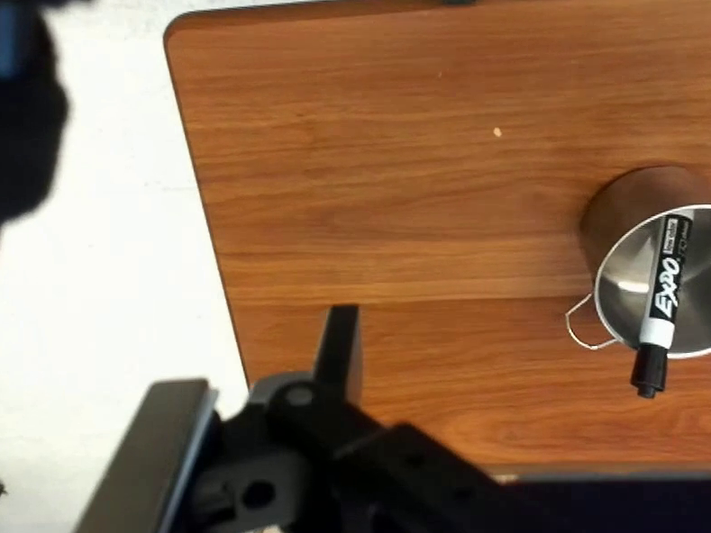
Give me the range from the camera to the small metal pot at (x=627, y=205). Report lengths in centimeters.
36 centimeters
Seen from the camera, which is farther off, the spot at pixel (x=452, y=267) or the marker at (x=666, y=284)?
the spot at pixel (x=452, y=267)
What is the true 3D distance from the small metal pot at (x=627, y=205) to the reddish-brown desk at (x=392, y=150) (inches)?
6 inches
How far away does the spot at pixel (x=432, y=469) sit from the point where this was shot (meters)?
0.09 meters
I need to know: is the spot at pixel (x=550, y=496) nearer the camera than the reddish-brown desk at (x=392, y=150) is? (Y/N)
Y
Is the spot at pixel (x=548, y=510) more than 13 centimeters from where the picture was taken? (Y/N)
N
